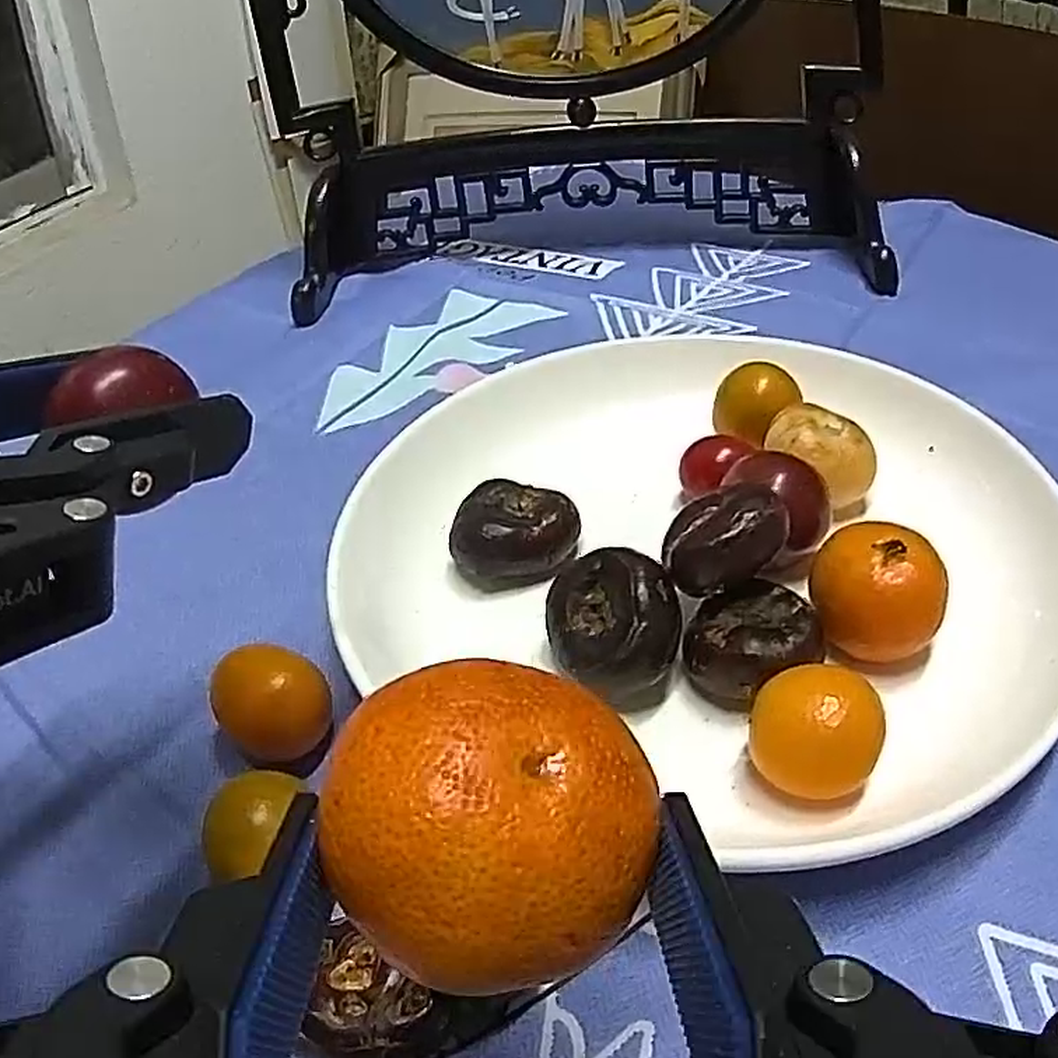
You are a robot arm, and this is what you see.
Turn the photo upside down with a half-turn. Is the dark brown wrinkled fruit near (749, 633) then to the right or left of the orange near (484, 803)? left
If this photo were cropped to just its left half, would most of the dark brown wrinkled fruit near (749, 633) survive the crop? no
